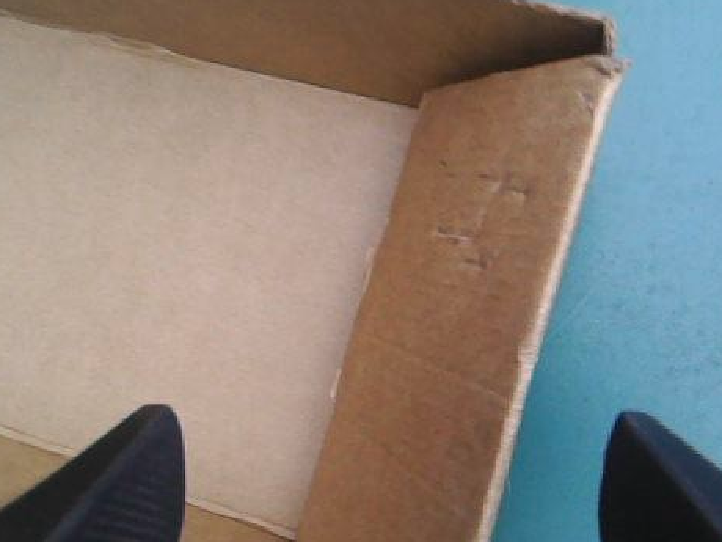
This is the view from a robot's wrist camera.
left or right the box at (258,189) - left
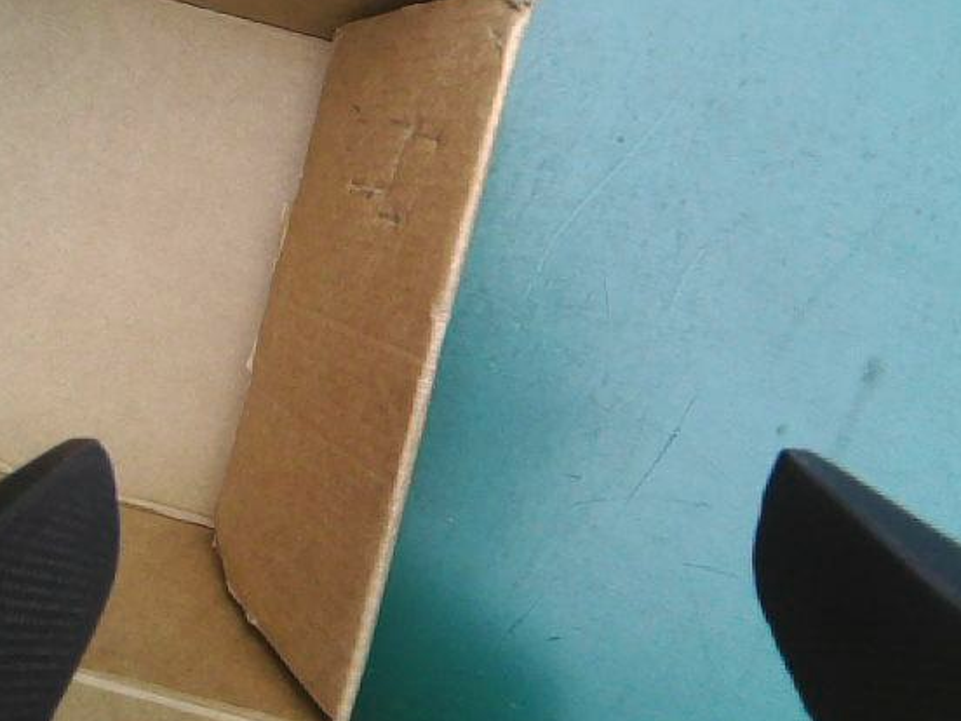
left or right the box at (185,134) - left
